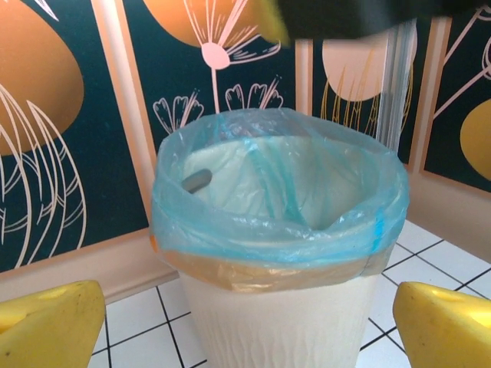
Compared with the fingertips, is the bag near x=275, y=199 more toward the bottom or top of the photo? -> top
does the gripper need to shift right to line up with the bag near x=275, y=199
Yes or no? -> yes
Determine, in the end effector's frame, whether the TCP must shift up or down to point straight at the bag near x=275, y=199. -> down
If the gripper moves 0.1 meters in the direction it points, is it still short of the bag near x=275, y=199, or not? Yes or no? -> yes
